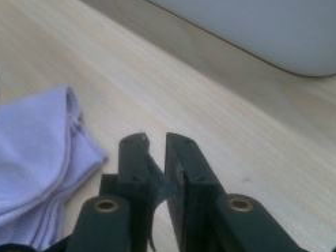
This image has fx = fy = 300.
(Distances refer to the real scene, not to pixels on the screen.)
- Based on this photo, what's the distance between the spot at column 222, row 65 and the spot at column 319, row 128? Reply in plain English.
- ~0.067 meters
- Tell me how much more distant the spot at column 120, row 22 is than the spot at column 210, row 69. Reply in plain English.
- The spot at column 120, row 22 is 0.031 meters farther back.
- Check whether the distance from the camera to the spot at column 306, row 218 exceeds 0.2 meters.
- No.
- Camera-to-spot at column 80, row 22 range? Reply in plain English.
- Its depth is about 0.229 meters.
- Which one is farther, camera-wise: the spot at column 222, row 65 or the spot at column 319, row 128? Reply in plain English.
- The spot at column 222, row 65, by depth.
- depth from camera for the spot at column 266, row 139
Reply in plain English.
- About 0.166 meters.
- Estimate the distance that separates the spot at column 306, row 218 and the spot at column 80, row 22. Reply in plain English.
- Around 0.200 meters, point to point.
